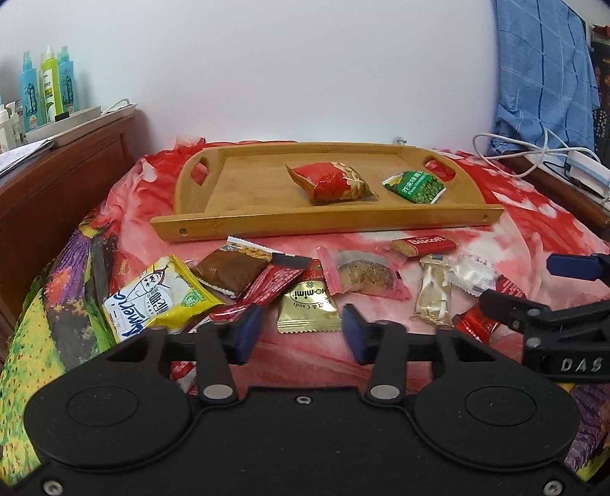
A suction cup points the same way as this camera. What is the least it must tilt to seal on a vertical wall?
37 deg
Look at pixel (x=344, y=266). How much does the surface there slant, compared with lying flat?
18 deg
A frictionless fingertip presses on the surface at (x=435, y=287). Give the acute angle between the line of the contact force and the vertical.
14 deg
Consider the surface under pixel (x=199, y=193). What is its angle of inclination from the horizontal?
50 deg
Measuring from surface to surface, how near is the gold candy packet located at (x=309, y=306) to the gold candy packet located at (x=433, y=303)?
0.054 m
